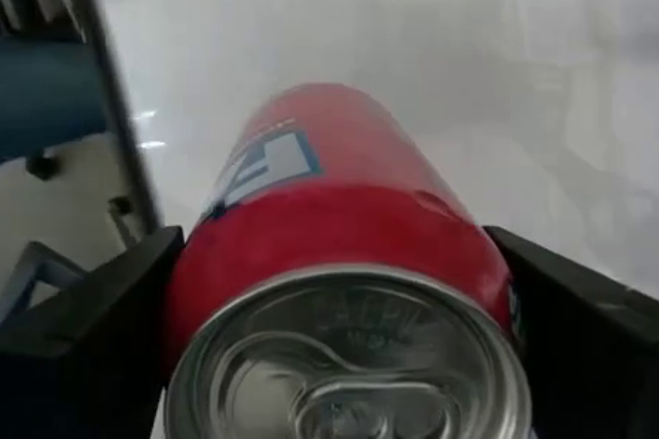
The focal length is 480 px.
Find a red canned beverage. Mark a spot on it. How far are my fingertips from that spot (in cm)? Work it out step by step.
Where the fingertips would meet: at (338, 254), depth ≈ 10.9 cm
Red canned beverage: at (341, 304), depth ≈ 7.2 cm
Ahead = object depth - fingertip depth = 7.2 - 10.9 = -3.7 cm
Right of the fingertips ≈ -0.3 cm
Down from the fingertips ≈ 0.1 cm
Straight-line distance = √(ahead² + right² + down²) = √((-3.7)² + (-0.3)² + 0.1²) = 3.7 cm
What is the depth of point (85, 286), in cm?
7.3
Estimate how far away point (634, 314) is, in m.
0.069
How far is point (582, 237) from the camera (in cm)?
21.8
